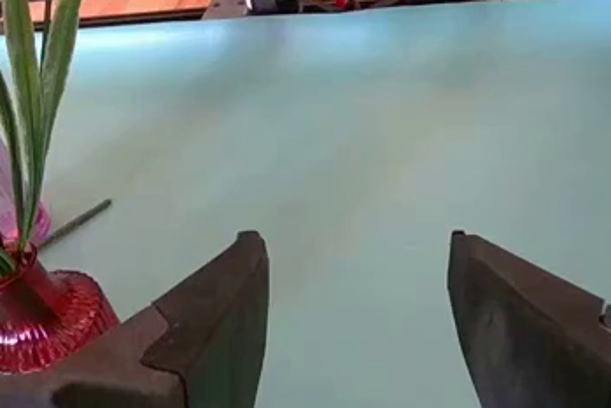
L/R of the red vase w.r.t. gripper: left
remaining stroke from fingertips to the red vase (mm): 117
